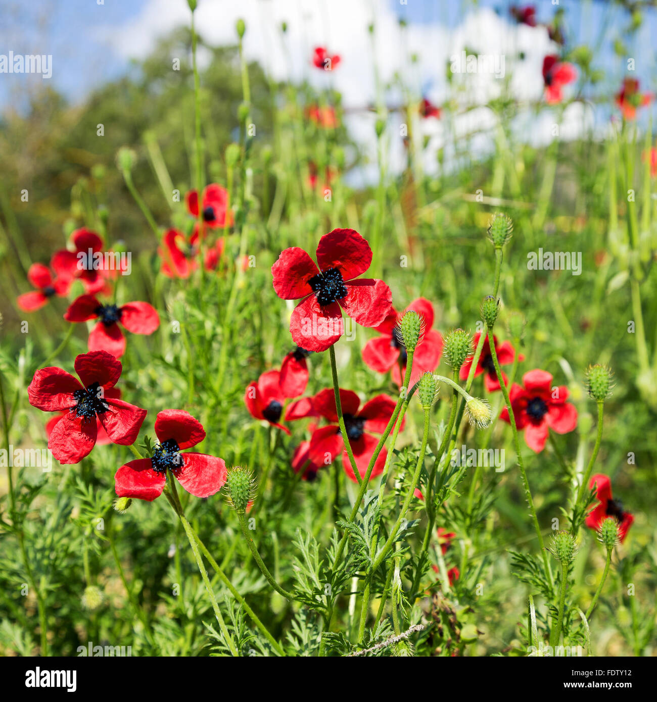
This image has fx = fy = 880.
In terms of distance from the camera, by what margin does the spot at (116, 330) exceed the red poppy flower @ (330, 289)? (Unit: mm)
around 101 millimeters
depth from camera for the green seed pod @ (240, 487)
(Unit: mm)
around 306 millimeters
What's the distance between the red poppy flower @ (330, 289) and the green seed pod @ (240, 487)? (Unit: mm)
around 83 millimeters
